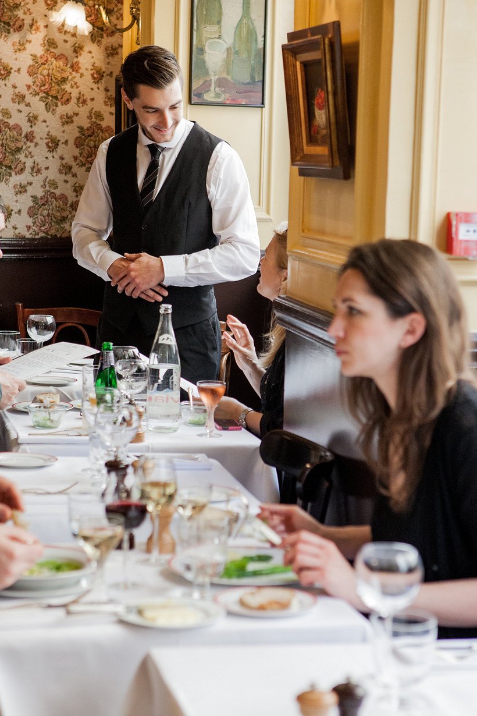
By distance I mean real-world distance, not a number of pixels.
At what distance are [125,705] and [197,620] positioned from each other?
0.47 ft

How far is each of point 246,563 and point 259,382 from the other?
194 centimetres

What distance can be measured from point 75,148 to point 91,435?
418 centimetres

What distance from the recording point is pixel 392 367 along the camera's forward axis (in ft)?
5.47

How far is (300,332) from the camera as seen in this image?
282 centimetres

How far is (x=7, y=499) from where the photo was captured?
5.83 feet

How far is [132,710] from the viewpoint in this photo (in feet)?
4.25

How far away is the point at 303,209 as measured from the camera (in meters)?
2.88

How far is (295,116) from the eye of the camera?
2.74 meters

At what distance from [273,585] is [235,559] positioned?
3.7 inches

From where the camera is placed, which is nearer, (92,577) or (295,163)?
(92,577)

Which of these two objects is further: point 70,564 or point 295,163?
point 295,163

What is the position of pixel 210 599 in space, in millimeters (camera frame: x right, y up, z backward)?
(-41, -351, -1445)

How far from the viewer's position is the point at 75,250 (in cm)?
417

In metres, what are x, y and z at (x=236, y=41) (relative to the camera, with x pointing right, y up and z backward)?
(-0.01, 1.59, -4.99)

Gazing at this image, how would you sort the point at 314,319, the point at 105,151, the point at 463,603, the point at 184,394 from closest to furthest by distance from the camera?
1. the point at 463,603
2. the point at 314,319
3. the point at 184,394
4. the point at 105,151

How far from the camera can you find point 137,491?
1586 mm

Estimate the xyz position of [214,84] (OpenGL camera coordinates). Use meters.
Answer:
(-0.12, 1.38, -5.04)

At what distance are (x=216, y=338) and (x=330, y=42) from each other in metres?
1.75

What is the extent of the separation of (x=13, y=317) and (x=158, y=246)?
229 cm

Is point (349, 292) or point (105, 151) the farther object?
point (105, 151)

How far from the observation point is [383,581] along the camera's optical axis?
1.10 meters

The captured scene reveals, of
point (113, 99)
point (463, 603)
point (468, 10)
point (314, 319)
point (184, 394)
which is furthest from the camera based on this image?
point (113, 99)
